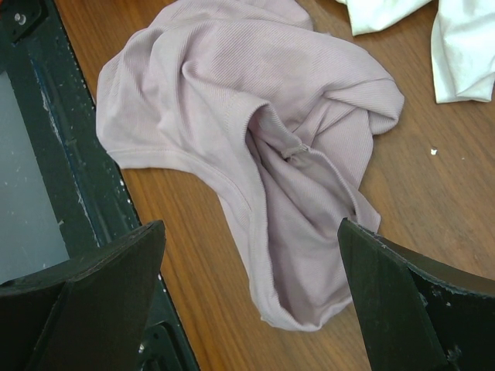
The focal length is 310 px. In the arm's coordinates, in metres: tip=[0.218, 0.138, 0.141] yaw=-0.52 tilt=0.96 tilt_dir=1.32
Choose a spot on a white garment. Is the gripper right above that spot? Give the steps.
White garment: at (464, 46)
Where the gripper would land: (299, 216)
Gap right in the picture: about 0.118 m
Gap up in the picture: about 0.118 m
Picture right, in the arm's axes = (cos(yaw), sin(yaw)) = (cos(-0.52), sin(-0.52)) = (0.868, -0.497)
Picture up, in the arm's axes = (-sin(yaw), cos(yaw)) = (0.497, 0.868)
Move = gap right * picture right + gap up * picture up = 0.118 * (0.868, -0.497) + 0.118 * (0.497, 0.868) = (0.161, 0.044) m
Target = tip + move = (0.218, 0.138) + (0.161, 0.044) = (0.379, 0.182) m
Distance to move = sqrt(0.161^2 + 0.044^2) = 0.167 m
Lined up (within 0.02 m)? 0.167 >= 0.02, so no
